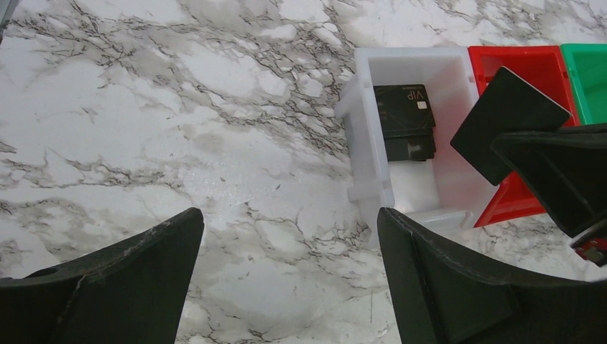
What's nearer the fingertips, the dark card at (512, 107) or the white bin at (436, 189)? dark card
